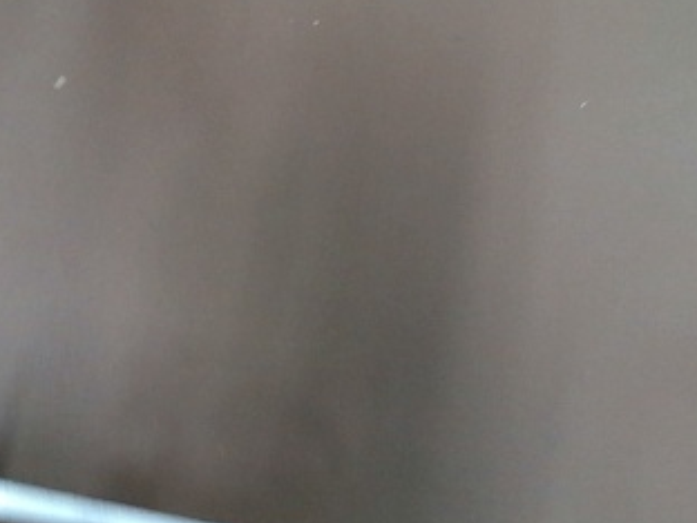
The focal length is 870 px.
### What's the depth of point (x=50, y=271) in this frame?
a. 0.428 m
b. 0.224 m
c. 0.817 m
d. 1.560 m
a

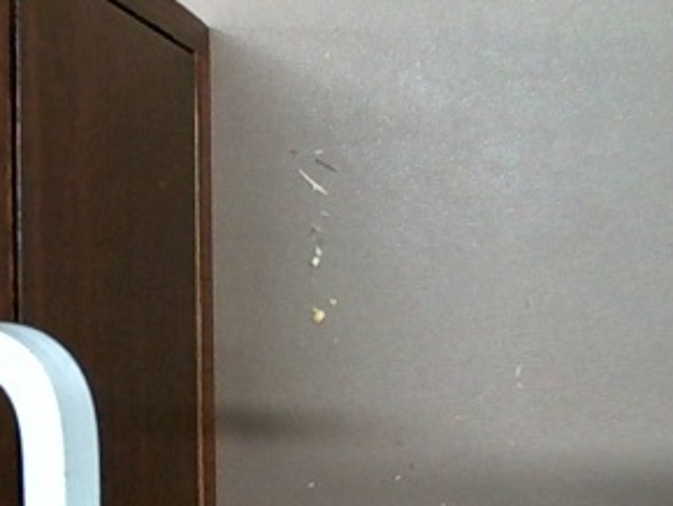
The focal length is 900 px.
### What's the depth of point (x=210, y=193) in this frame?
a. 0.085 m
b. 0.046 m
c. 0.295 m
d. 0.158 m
c

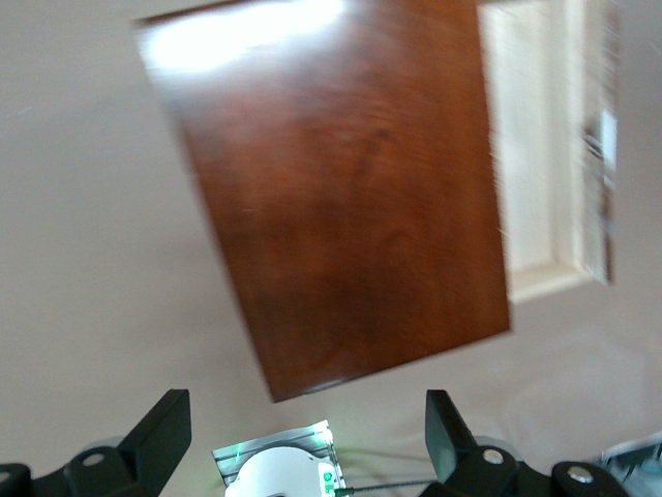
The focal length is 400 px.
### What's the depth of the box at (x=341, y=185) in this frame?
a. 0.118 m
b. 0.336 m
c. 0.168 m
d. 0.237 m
b

